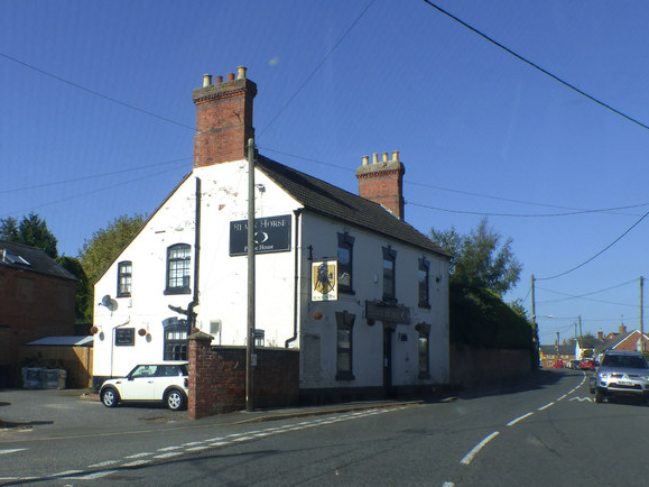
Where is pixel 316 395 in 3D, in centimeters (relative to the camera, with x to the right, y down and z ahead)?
(-28, 537, 2258)

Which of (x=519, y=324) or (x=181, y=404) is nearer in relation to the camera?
(x=181, y=404)

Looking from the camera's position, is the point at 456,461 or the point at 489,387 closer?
the point at 456,461

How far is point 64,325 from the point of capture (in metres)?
39.3

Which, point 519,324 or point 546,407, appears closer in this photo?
point 546,407

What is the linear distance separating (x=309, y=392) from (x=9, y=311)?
21202 mm

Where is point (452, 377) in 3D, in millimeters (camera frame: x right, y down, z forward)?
(6930, 7264, 34556)

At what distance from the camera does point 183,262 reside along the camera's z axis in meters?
25.7

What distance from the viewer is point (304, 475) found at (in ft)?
28.7

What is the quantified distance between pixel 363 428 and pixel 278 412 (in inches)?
184

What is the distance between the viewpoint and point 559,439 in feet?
42.7

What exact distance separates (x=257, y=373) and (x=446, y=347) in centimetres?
1659

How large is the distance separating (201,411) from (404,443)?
7.56 m

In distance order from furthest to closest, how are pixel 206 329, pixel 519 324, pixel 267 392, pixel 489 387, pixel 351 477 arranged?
1. pixel 519 324
2. pixel 489 387
3. pixel 206 329
4. pixel 267 392
5. pixel 351 477

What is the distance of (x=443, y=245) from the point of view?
57596mm

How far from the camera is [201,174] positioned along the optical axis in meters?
25.4

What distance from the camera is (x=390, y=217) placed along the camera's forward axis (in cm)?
3411

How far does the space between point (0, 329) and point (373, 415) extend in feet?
79.4

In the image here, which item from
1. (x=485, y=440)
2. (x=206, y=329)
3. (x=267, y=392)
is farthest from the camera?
(x=206, y=329)

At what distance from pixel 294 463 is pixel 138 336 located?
18.1 m

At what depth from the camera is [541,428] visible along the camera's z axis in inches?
584

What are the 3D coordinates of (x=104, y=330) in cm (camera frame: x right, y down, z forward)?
(-929, 367, 2717)

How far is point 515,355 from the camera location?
47573 millimetres
